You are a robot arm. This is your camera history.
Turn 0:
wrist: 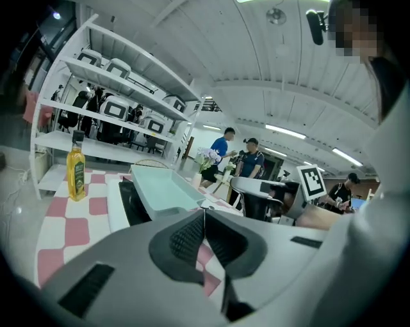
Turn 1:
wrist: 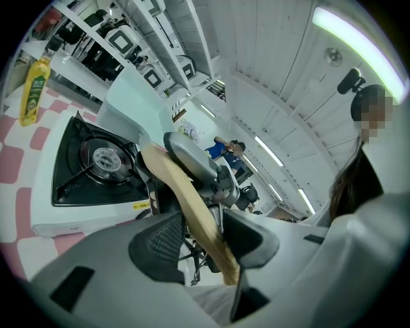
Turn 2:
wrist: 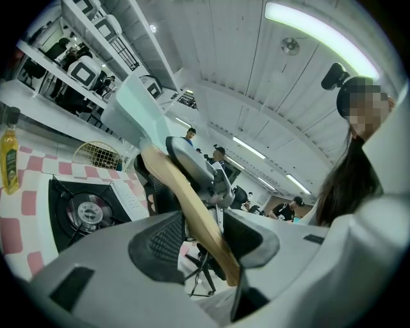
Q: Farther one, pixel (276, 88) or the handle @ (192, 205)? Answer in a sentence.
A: Depth comparison of pixel (276, 88) and the handle @ (192, 205): the farther is pixel (276, 88).
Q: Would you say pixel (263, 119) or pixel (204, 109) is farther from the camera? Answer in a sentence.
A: Between pixel (263, 119) and pixel (204, 109), the object deeper in the scene is pixel (204, 109).
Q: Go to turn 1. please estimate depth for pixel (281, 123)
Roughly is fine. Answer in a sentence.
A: The camera is separated from pixel (281, 123) by 6 ft.
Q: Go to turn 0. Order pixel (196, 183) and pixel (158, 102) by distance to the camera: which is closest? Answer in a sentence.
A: Between pixel (196, 183) and pixel (158, 102), the lens is nearest to pixel (196, 183).
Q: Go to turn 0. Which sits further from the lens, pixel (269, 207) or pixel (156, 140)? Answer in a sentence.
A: Seen from the camera, of pixel (156, 140) and pixel (269, 207) the further one is pixel (156, 140).
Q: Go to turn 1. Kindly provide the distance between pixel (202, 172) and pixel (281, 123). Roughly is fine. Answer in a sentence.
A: Measured point to point, pixel (202, 172) and pixel (281, 123) are 9 ft apart.
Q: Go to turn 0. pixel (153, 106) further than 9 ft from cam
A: No
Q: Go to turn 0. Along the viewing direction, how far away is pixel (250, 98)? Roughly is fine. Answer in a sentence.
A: The estimated depth of pixel (250, 98) from the camera is 7 ft.
